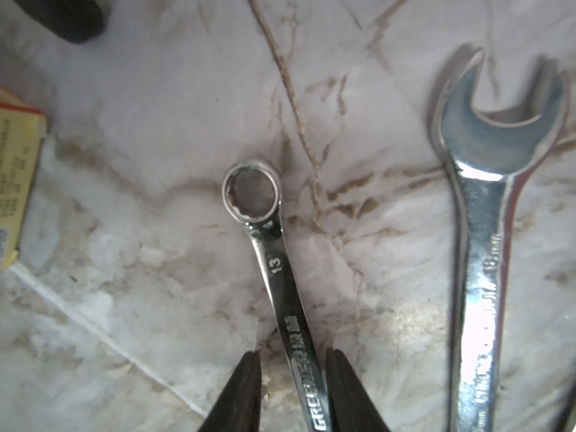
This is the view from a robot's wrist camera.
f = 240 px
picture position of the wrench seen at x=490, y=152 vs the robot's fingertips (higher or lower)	higher
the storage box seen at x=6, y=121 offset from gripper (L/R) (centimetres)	left: 9.4
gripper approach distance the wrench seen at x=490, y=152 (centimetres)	1.4
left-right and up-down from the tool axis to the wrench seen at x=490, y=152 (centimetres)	right: 6.0, then up: 7.3
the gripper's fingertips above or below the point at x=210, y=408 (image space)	above
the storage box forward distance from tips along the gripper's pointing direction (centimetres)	2.3
